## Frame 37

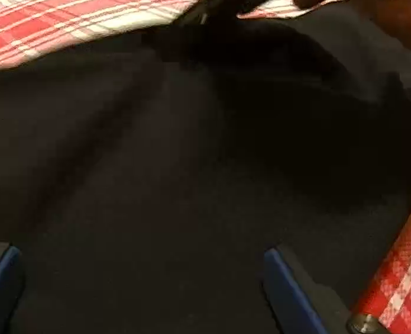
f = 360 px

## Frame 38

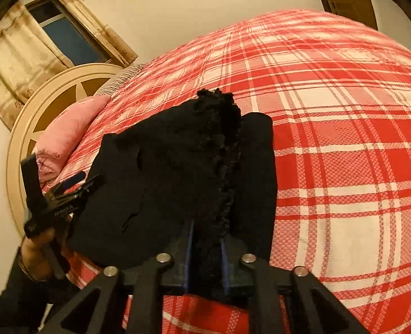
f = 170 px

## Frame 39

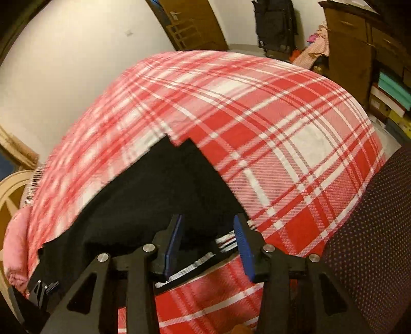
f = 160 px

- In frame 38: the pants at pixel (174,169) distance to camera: 0.166 metres.
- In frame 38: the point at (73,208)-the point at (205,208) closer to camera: The point at (205,208).
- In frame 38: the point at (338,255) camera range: 0.080 metres.
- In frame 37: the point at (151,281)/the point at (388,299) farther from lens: The point at (388,299).
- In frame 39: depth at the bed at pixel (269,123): 0.165 metres.
